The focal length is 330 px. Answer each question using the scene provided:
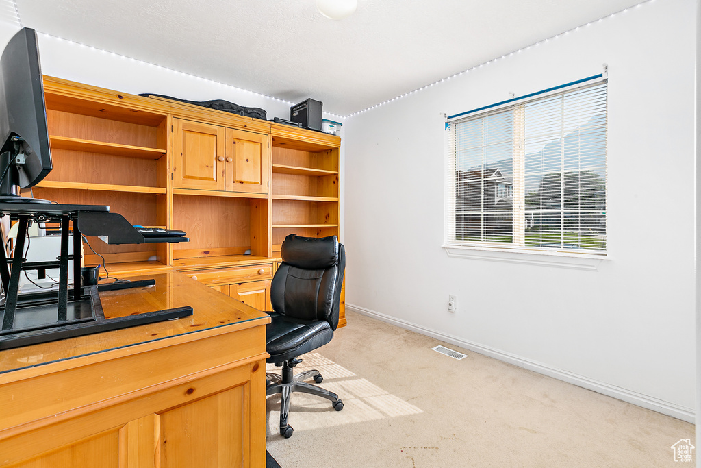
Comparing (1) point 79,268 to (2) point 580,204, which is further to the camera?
(2) point 580,204

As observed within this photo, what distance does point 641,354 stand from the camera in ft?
6.83

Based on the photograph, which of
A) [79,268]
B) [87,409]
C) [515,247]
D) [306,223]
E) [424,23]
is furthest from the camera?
[306,223]

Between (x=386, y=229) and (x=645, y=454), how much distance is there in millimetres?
2661

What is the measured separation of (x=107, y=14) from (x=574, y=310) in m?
3.81

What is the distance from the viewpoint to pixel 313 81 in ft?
10.5

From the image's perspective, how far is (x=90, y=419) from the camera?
0.77 metres

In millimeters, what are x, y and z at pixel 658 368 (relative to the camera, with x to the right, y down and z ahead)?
(1913, 836, 2020)

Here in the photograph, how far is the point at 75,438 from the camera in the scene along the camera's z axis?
0.76 m

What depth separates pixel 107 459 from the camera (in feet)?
2.64

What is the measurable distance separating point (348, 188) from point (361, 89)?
127 centimetres

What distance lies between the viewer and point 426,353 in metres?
2.88

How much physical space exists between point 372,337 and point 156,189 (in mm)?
2344

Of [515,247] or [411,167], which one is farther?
[411,167]

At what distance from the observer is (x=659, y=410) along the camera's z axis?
2014 mm

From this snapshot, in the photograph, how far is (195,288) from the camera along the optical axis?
148 centimetres

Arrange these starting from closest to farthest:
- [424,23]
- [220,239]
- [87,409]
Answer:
1. [87,409]
2. [424,23]
3. [220,239]

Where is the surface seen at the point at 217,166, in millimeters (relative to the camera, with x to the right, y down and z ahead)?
(-1167, -594, 2854)

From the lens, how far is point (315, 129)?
11.5ft

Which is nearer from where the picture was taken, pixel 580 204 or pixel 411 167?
pixel 580 204

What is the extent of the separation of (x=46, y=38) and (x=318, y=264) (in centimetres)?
263

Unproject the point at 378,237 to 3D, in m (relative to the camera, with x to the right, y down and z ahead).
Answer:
(0.34, 0.04, 3.89)

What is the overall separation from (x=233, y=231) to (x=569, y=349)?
310 cm
